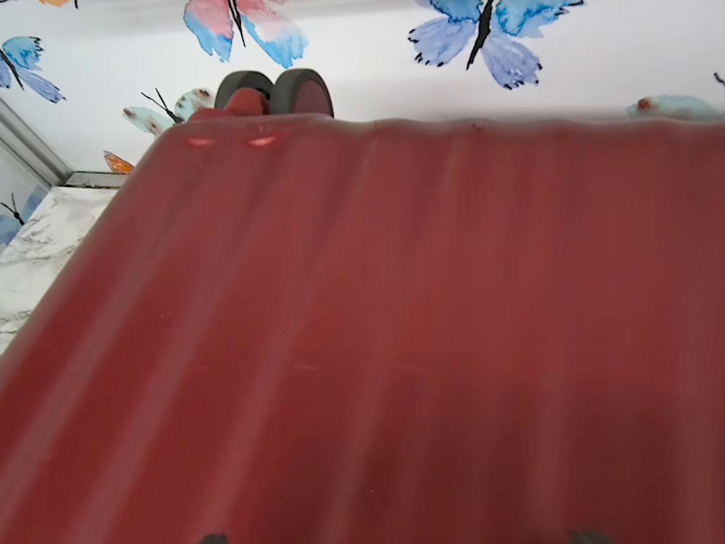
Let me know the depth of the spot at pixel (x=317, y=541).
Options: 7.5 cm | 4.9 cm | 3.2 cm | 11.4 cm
11.4 cm

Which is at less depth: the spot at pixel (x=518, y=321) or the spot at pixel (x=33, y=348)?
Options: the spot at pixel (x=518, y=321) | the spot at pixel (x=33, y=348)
the spot at pixel (x=518, y=321)

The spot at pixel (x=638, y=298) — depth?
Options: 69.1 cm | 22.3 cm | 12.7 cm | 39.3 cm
12.7 cm

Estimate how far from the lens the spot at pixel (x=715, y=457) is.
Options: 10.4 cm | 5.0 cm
10.4 cm

